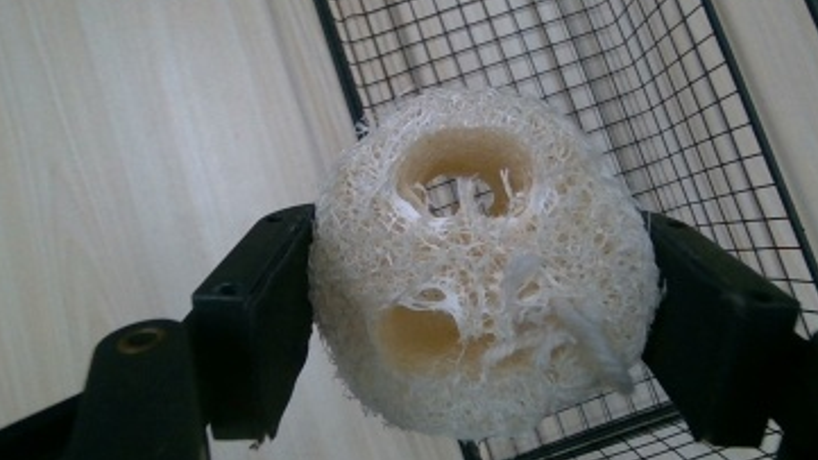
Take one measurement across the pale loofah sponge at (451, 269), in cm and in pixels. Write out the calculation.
Physical size ≈ 5.1 cm
Opposite edges: (319, 322), (628, 199)
Size in the image = √((628 - 319)² + (322 - 199)²) = 333 px
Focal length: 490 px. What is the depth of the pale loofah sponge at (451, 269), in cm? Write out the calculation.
Distance = focal length × physical size / size in the image = 490 × 5.1 / 333 = 7.5 cm
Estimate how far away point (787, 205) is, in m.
0.189
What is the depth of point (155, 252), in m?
0.264
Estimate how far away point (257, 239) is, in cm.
8.0
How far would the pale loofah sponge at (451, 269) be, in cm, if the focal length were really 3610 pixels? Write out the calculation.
Distance = focal length × physical size / size in the image = 3610 × 5.1 / 333 = 55.3 cm
